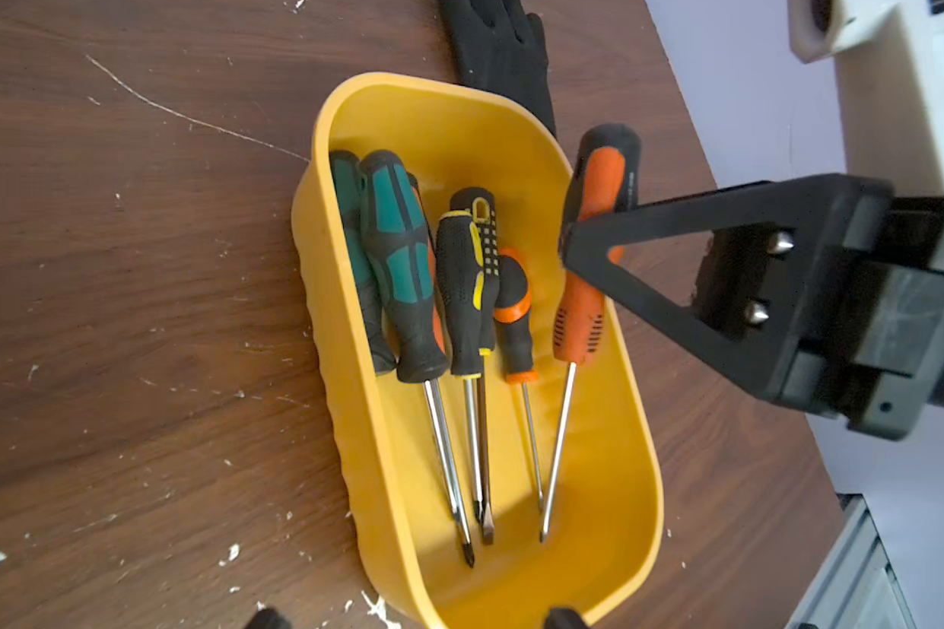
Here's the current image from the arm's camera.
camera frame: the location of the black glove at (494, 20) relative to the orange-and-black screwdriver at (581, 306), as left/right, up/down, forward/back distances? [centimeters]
Left by 0.7 centimetres / up by 20.2 centimetres / forward by 17.3 centimetres
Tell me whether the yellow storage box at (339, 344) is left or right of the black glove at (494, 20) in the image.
Left
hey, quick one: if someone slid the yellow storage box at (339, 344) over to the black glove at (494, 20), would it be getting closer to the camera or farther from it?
Farther
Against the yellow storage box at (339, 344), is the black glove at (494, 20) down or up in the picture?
Up
